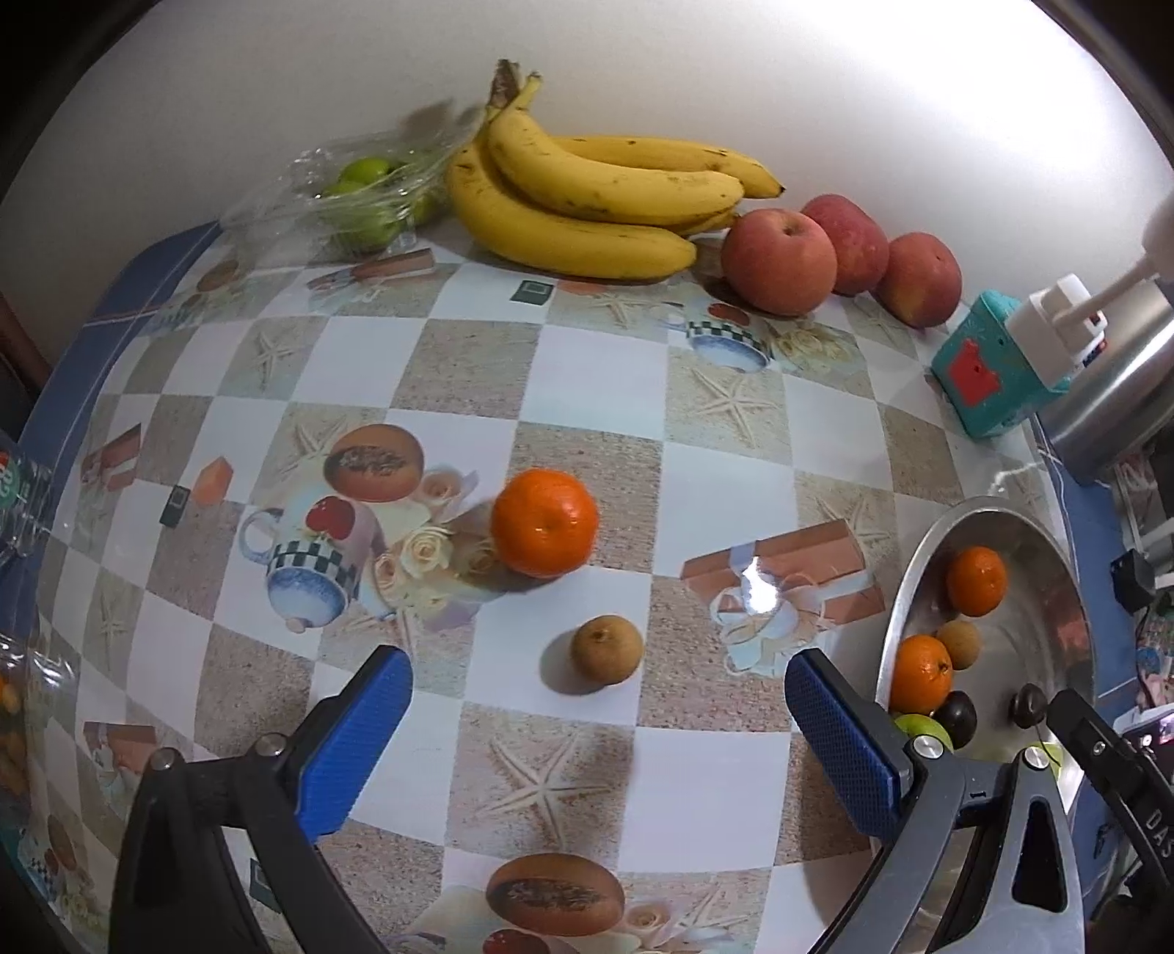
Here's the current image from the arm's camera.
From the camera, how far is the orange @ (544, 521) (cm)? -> 15.3 cm.
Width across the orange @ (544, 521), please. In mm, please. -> 37 mm.
